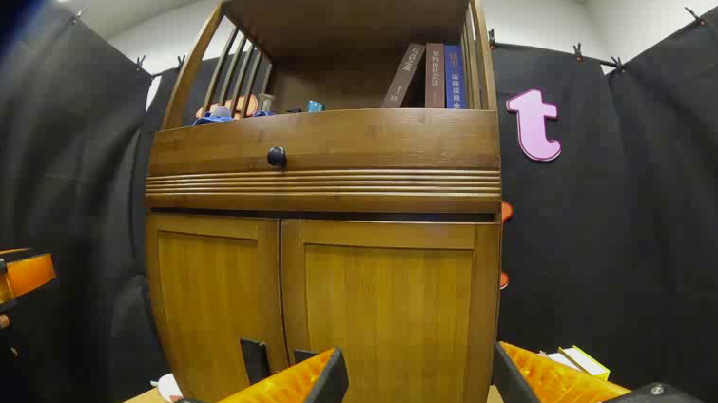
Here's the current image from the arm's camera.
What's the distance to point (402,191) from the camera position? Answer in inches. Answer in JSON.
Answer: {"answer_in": 13.7}
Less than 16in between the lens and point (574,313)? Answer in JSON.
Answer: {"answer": false}
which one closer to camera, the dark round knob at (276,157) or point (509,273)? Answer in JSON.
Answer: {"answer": "dark round knob at (276,157)"}
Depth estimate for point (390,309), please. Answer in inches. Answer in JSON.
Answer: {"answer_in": 13.7}
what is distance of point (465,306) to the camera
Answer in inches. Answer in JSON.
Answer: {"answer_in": 12.9}
